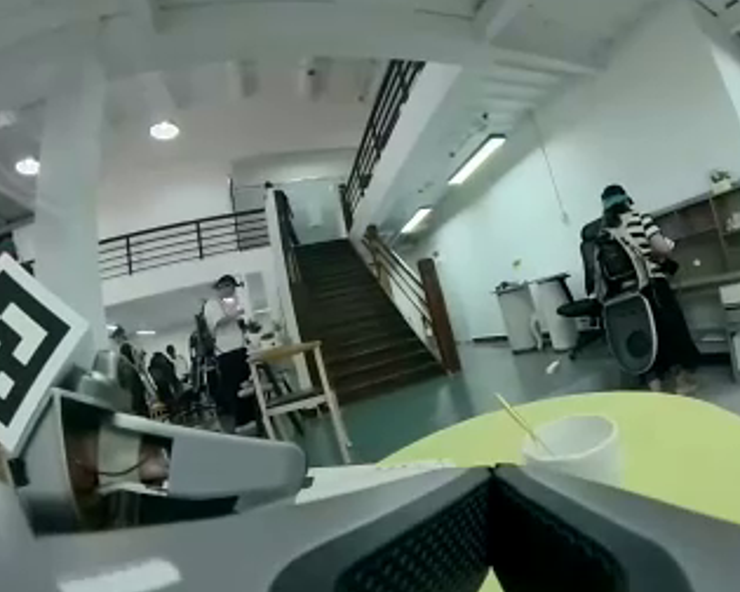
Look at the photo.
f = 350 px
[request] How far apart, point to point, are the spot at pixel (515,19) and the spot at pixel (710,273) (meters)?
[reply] 2.23 meters
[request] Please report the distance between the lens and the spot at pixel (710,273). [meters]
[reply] 1.59 meters
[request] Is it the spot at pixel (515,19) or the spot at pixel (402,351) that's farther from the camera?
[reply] the spot at pixel (402,351)
